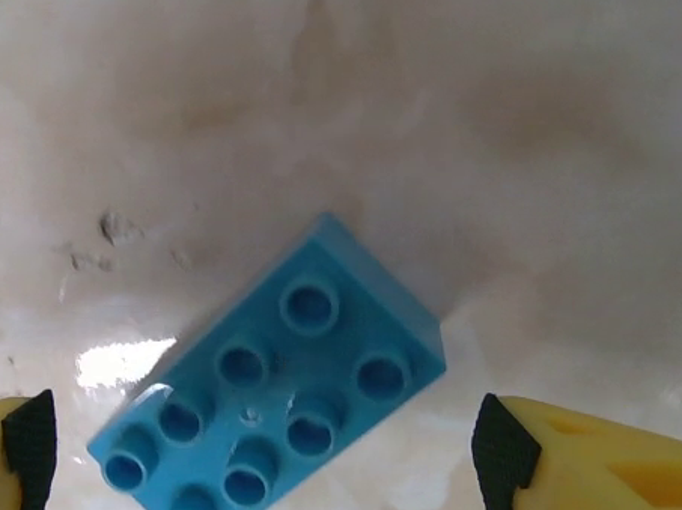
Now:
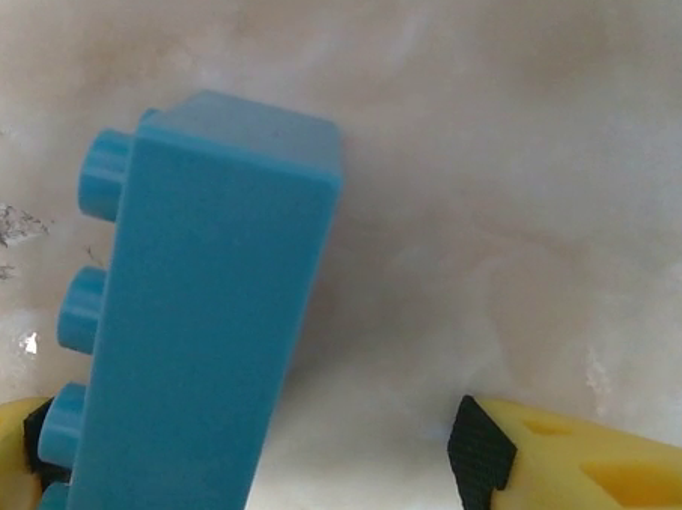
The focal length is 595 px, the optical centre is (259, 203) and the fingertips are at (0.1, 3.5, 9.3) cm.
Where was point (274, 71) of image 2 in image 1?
[317, 129]
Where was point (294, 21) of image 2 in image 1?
[334, 96]
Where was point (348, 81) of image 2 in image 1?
[370, 141]
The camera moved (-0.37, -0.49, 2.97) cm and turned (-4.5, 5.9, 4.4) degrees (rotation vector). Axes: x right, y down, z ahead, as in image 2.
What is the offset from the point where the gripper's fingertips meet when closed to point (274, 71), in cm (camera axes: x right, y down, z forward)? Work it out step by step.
Same point in image 1: (317, 129)
Lens distortion: small
Corrected for the turn = (317, 129) rotated by (4.5, -5.9, -4.4) degrees = (248, 79)
Disparity in x = 248 - 274 = -26 px
Pixels from centre = 248 - 259 = -11 px
Depth = (focal length * move right - pixels from centre * move ahead) / disparity = (595 * (-0.37) - (-11) * 2.97) / (-26) = (-220.15 - (-32.67)) / (-26) = -187.48 / (-26) = 7.2 cm
Right of the camera = (x - centre x) * depth / focal length = (274 - 259) * 7.2 / 595 = 0.2 cm
Down from the camera = (y - centre y) * depth / focal length = (71 - 203) * 7.2 / 595 = -1.6 cm
From the fingertips = (right, down, depth) - fingertips = (0.2, -1.6, 7.2) - (0.1, 3.5, 9.3) = (0.1, -5.1, -2.1) cm
Would closing now pinch that exact spot? no
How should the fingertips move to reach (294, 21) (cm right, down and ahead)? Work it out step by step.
Same point in image 1: (334, 96)
Lens distortion: small
Corrected for the turn = (334, 96) rotated by (4.5, -5.9, -4.4) degrees = (263, 45)
Disparity in x = 263 - 294 = -31 px
Pixels from centre = 263 - 259 = 4 px
Depth = (focal length * move right - pixels from centre * move ahead) / disparity = (595 * (-0.37) - 4 * 2.97) / (-31) = (-220.15 - 11.88) / (-31) = -232.03 / (-31) = 7.5 cm
Right of the camera = (x - centre x) * depth / focal length = (294 - 259) * 7.5 / 595 = 0.4 cm
Down from the camera = (y - centre y) * depth / focal length = (21 - 203) * 7.5 / 595 = -2.3 cm
From the fingertips = (right, down, depth) - fingertips = (0.4, -2.3, 7.5) - (0.1, 3.5, 9.3) = (0.3, -5.8, -1.8) cm
Would closing now pinch that exact spot? no
